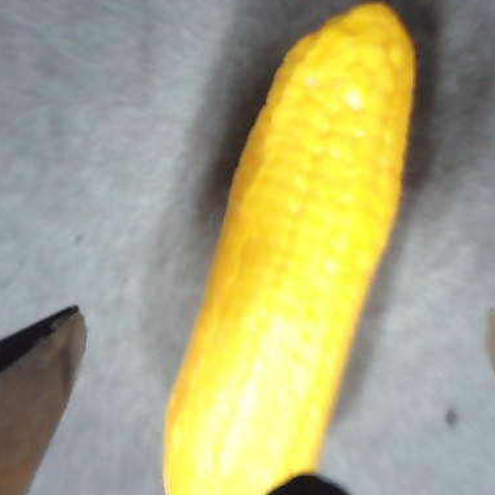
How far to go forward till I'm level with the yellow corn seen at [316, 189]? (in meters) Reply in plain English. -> The forward offset of the yellow corn seen at [316, 189] from the gripper's fingertips along the gripper's pointing direction is 0.006 meters.
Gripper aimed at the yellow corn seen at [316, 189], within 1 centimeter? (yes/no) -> No
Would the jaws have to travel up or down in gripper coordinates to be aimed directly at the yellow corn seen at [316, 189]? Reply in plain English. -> To aim directly at the yellow corn seen at [316, 189], the end effector must shift, in its own frame, up.
